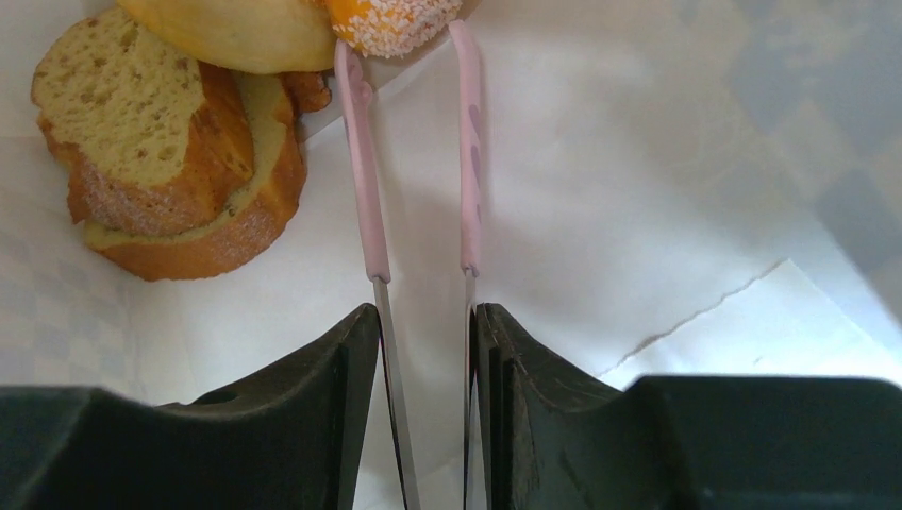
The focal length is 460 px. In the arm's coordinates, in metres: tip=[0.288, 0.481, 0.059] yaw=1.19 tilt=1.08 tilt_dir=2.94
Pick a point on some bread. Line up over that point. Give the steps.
Bread: at (142, 121)
Spot straight below the gripper: (453, 317)
Offset right in the image ≈ -0.103 m
Offset up in the image ≈ 0.071 m
Image right, in the arm's axes = (cos(yaw), sin(yaw)) = (cos(1.19), sin(1.19)) = (0.372, 0.928)
Image up, in the arm's axes = (-sin(yaw), cos(yaw)) = (-0.928, 0.372)
Move = offset right · image right + offset up · image up = -0.103 · (0.372, 0.928) + 0.071 · (-0.928, 0.372) = (-0.104, -0.069) m
Target = tip + move = (0.288, 0.481) + (-0.104, -0.069) = (0.184, 0.412) m
Distance to move = √((-0.104)² + (-0.069)²) = 0.125 m
Lined up already (within 0.02 m)? 0.125 ≥ 0.02, so no
